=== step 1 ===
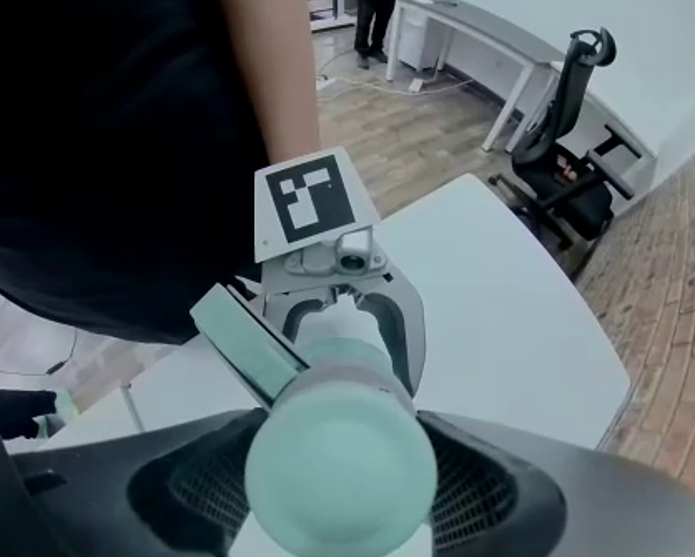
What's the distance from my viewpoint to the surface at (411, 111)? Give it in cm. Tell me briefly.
The surface at (411, 111) sits about 182.4 cm away.
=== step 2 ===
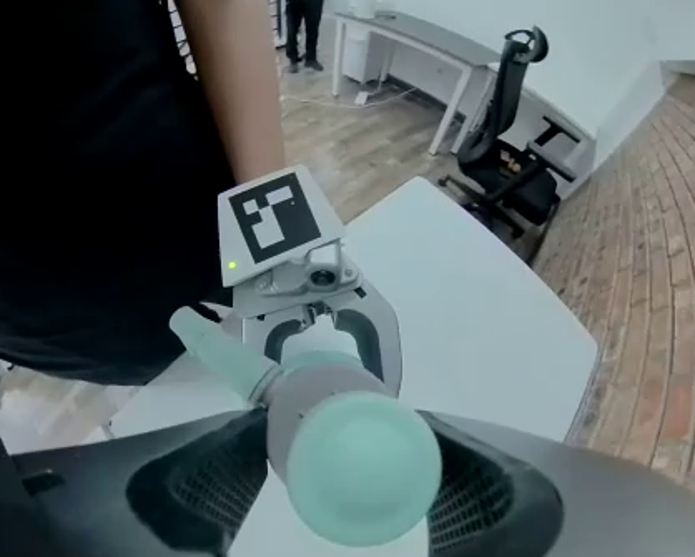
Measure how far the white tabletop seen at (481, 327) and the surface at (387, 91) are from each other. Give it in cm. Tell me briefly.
Close to 276.7 cm.
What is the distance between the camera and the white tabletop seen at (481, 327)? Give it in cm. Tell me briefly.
The depth is 42.2 cm.
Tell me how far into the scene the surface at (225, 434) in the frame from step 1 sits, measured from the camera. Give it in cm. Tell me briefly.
That's 6.4 cm.
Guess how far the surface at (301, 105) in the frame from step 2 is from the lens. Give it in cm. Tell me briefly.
Roughly 203.3 cm from the viewpoint.
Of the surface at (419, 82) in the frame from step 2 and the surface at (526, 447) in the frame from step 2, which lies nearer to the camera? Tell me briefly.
That's the surface at (526, 447) in the frame from step 2.
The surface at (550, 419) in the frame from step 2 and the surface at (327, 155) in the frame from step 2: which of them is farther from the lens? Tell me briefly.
My answer is the surface at (327, 155) in the frame from step 2.
